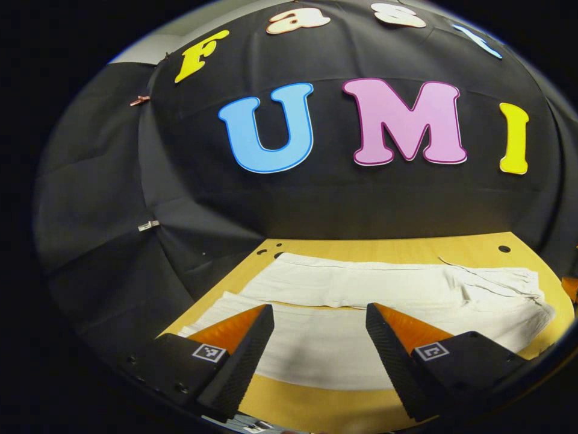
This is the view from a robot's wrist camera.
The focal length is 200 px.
Prompt: Let me know the depth of the surface at x=321, y=287. I need it in cm. Answer in JSON.
Response: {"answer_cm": 48.2}

Prompt: Let me know the depth of the surface at x=215, y=272. I need it in cm. Answer in JSON.
Response: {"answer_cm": 88.8}

Prompt: Let me know the depth of the surface at x=388, y=346. I need it in cm. Answer in JSON.
Response: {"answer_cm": 8.1}

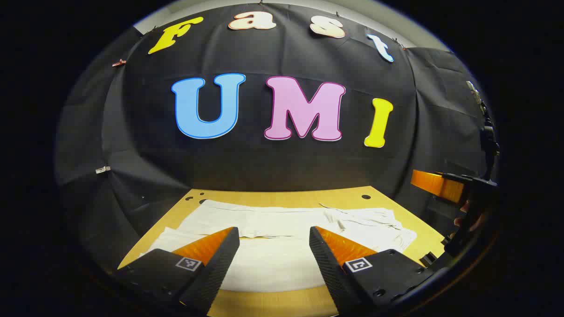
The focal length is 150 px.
Prompt: Let me know the depth of the surface at x=306, y=203. I need it in cm. Answer in JSON.
Response: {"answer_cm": 65.7}

Prompt: Let me know the depth of the surface at x=270, y=173. I need it in cm. Answer in JSON.
Response: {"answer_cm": 70.3}

Prompt: Let me know the depth of the surface at x=170, y=210. I need it in cm. Answer in JSON.
Response: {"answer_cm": 51.3}

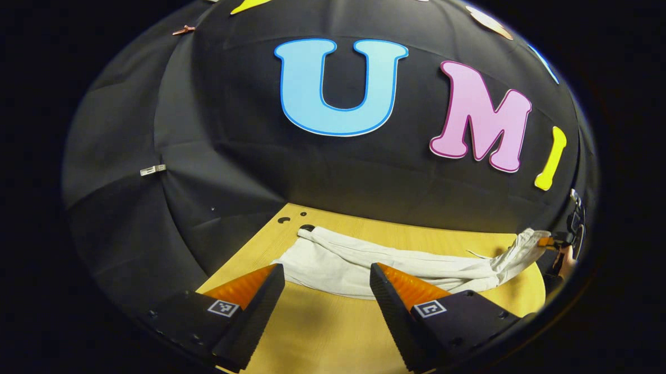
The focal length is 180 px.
Prompt: Let me know the depth of the surface at x=202, y=99. I need it in cm. Answer in JSON.
Response: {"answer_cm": 44.2}

Prompt: Let me know the depth of the surface at x=350, y=94. I need it in cm. Answer in JSON.
Response: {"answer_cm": 37.7}

Prompt: Let me know the depth of the surface at x=300, y=220. I need it in cm. Answer in JSON.
Response: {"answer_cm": 61.3}

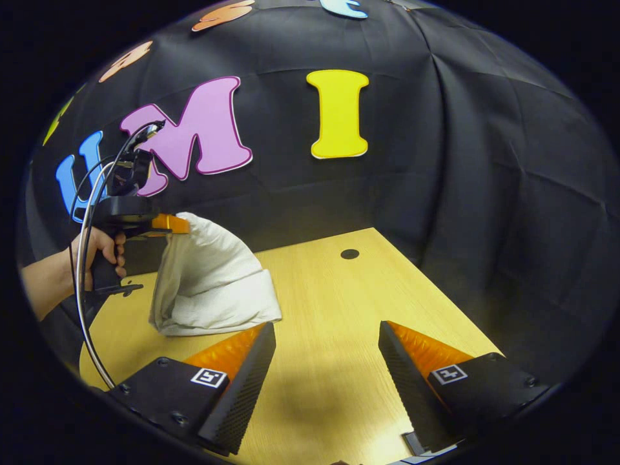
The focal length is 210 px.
Prompt: Let me know the depth of the surface at x=256, y=172. I need it in cm. Answer in JSON.
Response: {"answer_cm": 52.3}

Prompt: Let me know the depth of the surface at x=334, y=141. I need it in cm. Answer in JSON.
Response: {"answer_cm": 50.9}

Prompt: Let me know the depth of the surface at x=463, y=197. I need it in cm. Answer in JSON.
Response: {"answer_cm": 52.0}

